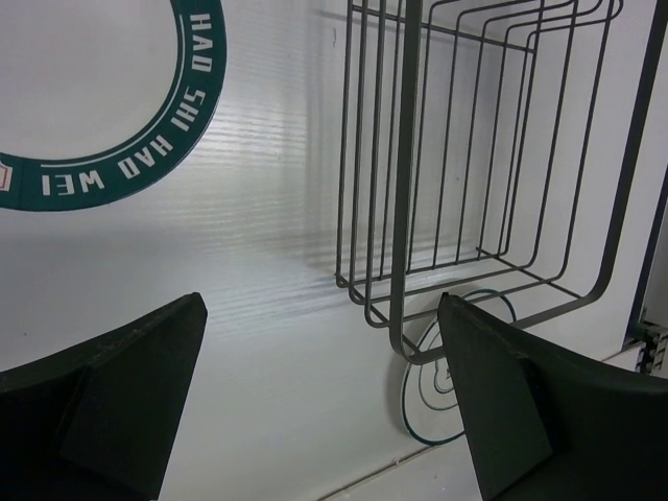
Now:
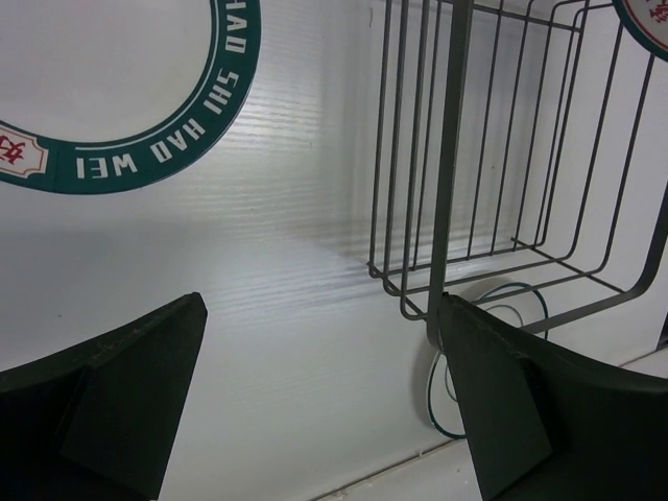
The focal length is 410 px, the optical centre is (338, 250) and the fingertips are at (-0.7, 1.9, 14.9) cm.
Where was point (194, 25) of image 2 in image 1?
[161, 45]
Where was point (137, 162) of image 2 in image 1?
[104, 178]
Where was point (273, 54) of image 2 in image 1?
[241, 73]
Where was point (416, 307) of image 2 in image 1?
[382, 315]
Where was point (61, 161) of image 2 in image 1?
[25, 178]
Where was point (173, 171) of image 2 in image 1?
[141, 187]
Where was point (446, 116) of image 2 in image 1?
[401, 133]
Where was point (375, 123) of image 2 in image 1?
[339, 139]
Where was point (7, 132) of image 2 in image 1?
out of view
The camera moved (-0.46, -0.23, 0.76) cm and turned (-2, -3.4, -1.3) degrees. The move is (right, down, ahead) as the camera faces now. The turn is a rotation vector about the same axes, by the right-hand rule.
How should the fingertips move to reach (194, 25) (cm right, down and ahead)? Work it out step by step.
Same point in image 1: (161, 45)
Lens distortion: small
With the camera's turn undone = (161, 45) rotated by (2, 3.4, 1.3) degrees = (191, 28)
Shift in x = 191 - 194 = -3 px, too small to triangulate
Estimated depth ~ 22.0 cm
Right of the camera = (x - centre x) * depth / focal length = (194 - 338) * 22.0 / 410 = -7.7 cm
Down from the camera = (y - centre y) * depth / focal length = (25 - 250) * 22.0 / 410 = -12.1 cm
Offset = (right, down, depth) - fingertips = (-7.7, -12.1, 22.0) - (-0.7, 1.9, 14.9) = (-7.0, -14.0, 7.1) cm
Between the fingers? no
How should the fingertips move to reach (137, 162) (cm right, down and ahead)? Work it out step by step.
Same point in image 1: (104, 178)
Lens distortion: small
With the camera's turn undone = (104, 178) rotated by (2, 3.4, 1.3) degrees = (136, 161)
Shift in x = 136 - 137 = -1 px, too small to triangulate
Estimated depth ~ 21.9 cm
Right of the camera = (x - centre x) * depth / focal length = (137 - 338) * 21.9 / 410 = -10.7 cm
Down from the camera = (y - centre y) * depth / focal length = (162 - 250) * 21.9 / 410 = -4.7 cm
Offset = (right, down, depth) - fingertips = (-10.7, -4.7, 21.9) - (-0.7, 1.9, 14.9) = (-10.0, -6.6, 7.0) cm
Between the fingers? no
